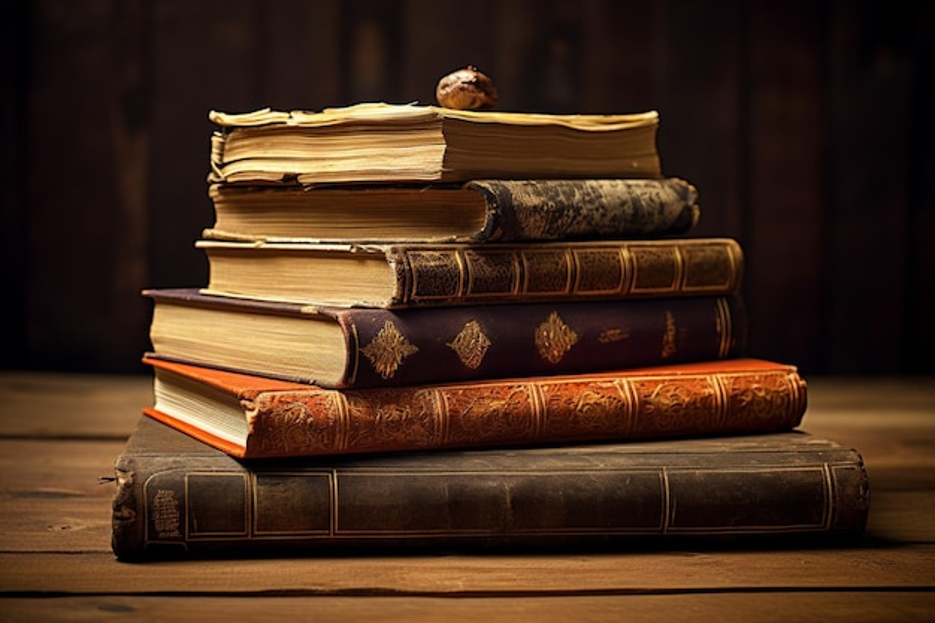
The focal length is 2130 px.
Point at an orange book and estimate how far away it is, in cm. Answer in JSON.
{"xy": [475, 410], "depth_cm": 75.8}
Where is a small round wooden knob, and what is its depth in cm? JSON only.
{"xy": [466, 90], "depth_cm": 81.3}
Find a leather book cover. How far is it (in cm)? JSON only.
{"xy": [483, 495], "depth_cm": 73.7}
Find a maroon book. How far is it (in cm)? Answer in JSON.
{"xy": [441, 339], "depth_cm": 75.7}
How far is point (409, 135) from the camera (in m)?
0.771
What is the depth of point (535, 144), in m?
0.801
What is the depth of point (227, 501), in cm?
72.3
